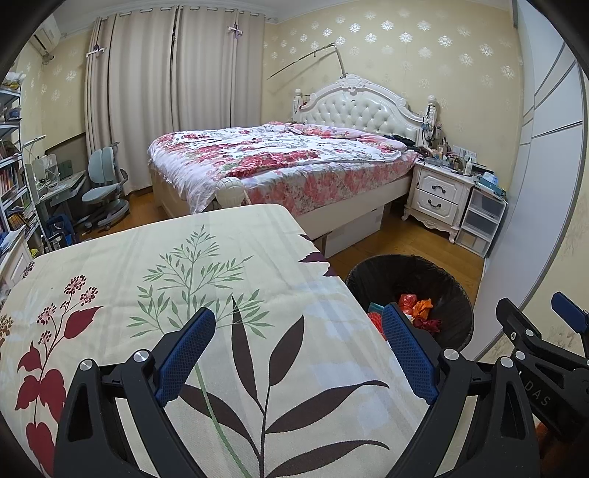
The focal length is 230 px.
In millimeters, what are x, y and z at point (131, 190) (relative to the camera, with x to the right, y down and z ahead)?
(-2129, -740, 2307)

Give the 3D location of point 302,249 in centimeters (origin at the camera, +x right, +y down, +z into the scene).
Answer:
(1.1, 0.4, 37.6)

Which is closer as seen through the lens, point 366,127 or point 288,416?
point 288,416

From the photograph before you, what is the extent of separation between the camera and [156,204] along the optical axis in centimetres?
212.6

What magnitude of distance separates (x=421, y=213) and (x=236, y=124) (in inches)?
106.34

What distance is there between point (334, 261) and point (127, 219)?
2.060 meters

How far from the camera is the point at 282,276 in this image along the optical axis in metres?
0.316

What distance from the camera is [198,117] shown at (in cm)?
243.2

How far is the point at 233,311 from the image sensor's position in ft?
0.845

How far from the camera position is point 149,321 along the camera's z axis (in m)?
0.227

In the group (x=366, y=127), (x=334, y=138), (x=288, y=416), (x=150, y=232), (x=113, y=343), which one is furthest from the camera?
(x=366, y=127)

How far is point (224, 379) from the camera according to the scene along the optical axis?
184 mm

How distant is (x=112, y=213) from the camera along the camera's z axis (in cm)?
181.8

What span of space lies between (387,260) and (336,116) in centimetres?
247.8

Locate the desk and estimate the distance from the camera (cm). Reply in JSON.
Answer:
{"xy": [220, 265], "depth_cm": 32.8}

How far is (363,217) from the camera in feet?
4.853

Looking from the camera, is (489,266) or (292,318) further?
(489,266)

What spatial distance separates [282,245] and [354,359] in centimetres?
22.6
